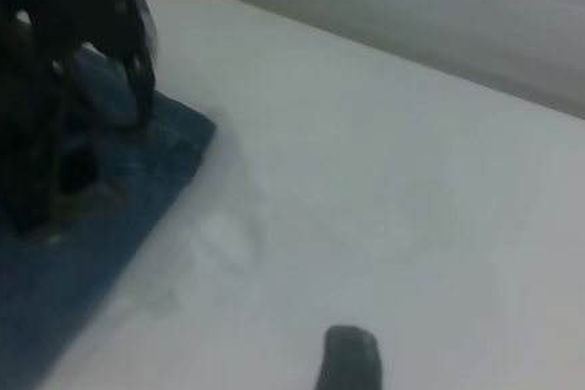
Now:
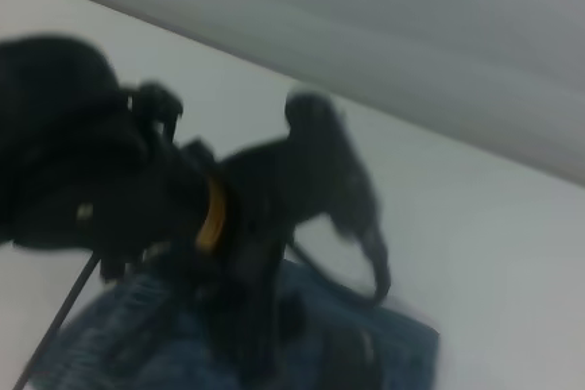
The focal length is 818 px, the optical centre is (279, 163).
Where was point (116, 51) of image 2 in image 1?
out of view
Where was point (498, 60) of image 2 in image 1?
out of view
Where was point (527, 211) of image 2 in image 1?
[413, 111]
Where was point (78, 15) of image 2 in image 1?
out of view
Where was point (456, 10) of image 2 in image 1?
out of view
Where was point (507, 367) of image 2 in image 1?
[393, 279]
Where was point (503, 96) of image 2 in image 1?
out of view
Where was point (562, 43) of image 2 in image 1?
out of view
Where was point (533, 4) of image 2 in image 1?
out of view
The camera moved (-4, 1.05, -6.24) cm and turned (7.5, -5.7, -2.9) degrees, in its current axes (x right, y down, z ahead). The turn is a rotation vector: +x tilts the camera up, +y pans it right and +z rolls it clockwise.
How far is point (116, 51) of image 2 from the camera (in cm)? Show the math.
In image 1: out of view, so can't triangulate
Depth by eye ≈ 83.4 cm
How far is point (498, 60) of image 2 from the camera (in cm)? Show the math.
In image 1: out of view, so can't triangulate
Depth by eye ≈ 73.1 cm
